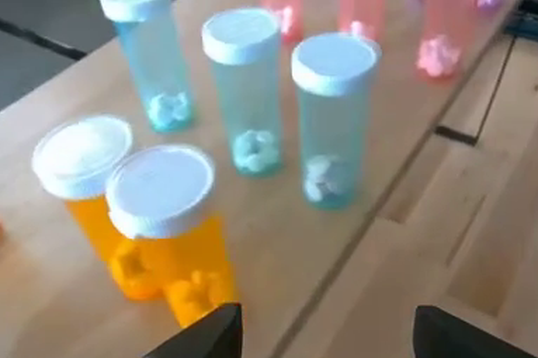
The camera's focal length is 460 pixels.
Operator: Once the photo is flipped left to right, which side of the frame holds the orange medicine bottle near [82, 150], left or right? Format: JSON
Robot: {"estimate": "right"}
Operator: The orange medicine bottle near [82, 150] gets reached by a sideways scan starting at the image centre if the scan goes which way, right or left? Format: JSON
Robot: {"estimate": "left"}
